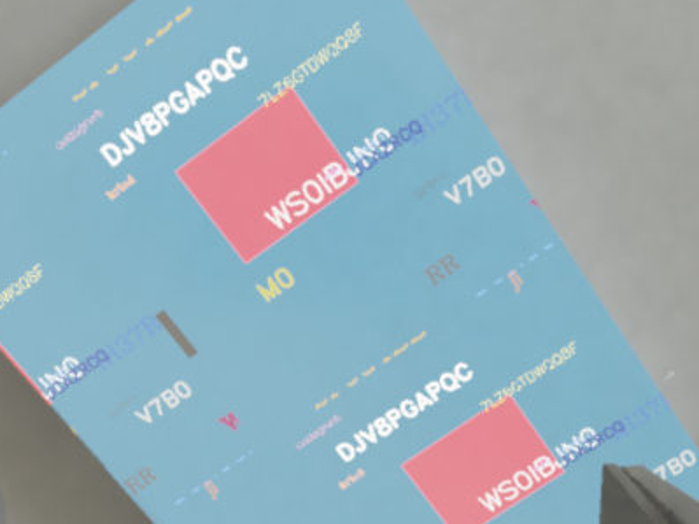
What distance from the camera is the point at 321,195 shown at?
0.685 feet

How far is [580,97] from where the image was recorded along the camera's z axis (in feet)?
0.759

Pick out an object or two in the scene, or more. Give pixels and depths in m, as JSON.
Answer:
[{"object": "book", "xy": [302, 305], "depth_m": 0.215}]

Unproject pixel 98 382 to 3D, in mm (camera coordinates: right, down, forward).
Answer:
(-66, 32, 215)

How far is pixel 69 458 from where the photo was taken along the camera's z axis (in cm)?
24.2

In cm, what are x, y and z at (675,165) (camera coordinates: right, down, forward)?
(9.0, -2.7, 23.7)

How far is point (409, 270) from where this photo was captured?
0.705ft

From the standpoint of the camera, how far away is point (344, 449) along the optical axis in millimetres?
224

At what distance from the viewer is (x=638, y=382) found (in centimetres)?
22.7

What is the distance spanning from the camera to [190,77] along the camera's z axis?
0.200 metres

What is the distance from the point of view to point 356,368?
0.219 m
